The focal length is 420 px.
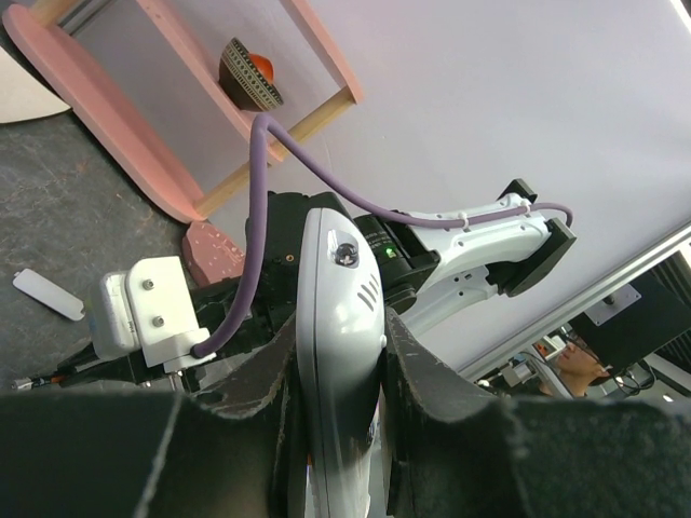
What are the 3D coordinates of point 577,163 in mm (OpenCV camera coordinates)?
(439, -188, 821)

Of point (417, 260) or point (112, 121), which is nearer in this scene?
point (417, 260)

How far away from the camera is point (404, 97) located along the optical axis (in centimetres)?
80.7

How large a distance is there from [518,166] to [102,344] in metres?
0.80

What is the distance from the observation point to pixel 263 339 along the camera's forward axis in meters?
0.31

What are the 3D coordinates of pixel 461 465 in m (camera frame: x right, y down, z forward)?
(0.013, 0.024, 0.050)

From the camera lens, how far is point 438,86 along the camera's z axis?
801mm

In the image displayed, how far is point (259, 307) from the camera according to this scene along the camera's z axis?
11.62 inches

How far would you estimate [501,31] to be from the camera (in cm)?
77.8

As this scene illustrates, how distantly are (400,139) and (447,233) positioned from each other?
0.49 m

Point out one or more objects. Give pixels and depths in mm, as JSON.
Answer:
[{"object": "remote", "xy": [337, 313], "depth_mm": 87}]

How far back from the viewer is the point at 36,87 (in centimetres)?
52.6

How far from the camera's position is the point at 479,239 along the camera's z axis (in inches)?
15.69

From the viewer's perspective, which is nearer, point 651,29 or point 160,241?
point 160,241

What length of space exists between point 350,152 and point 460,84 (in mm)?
244

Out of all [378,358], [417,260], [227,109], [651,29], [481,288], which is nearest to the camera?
[378,358]

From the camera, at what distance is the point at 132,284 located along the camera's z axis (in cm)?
20.8

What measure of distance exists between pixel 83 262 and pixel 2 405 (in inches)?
18.75
